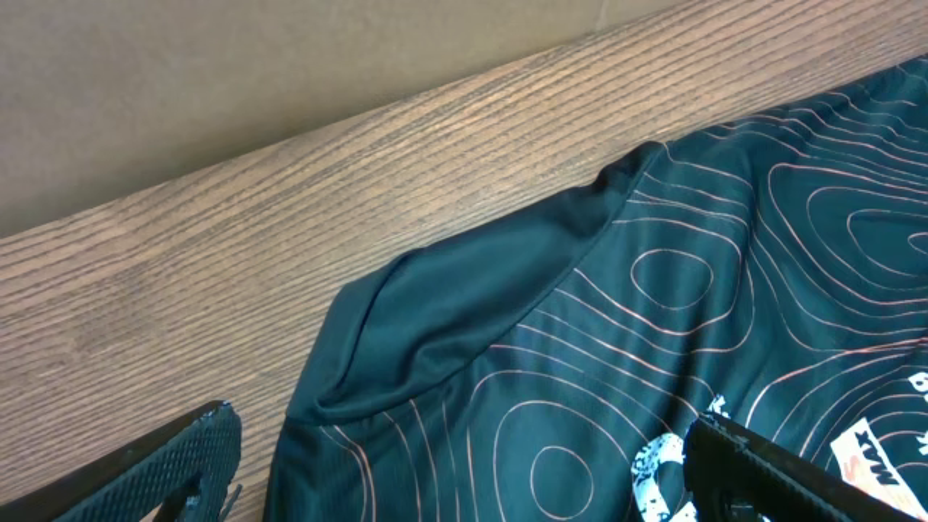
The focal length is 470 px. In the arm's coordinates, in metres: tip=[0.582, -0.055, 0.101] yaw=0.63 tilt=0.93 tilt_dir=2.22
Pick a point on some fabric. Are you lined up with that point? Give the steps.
Fabric: pixel (703, 284)
Where the gripper would land if it went straight down: (469, 463)
Offset right in the picture ≈ 0.101 m
Offset up in the picture ≈ 0.071 m
Picture right, in the arm's axes = (cos(yaw), sin(yaw)) = (cos(0.63), sin(0.63)) = (0.808, 0.589)
Picture up, in the arm's axes = (-sin(yaw), cos(yaw)) = (-0.589, 0.808)
Move = offset right × picture right + offset up × picture up = 0.101 × (0.808, 0.589) + 0.071 × (-0.589, 0.808) = (0.040, 0.117) m
New position = tip + move = (0.582, -0.055) + (0.040, 0.117) = (0.622, 0.062) m
Distance to move = √(0.040² + 0.117²) = 0.124 m
Lined up (within 0.02 m)? 0.124 ≥ 0.02, so no
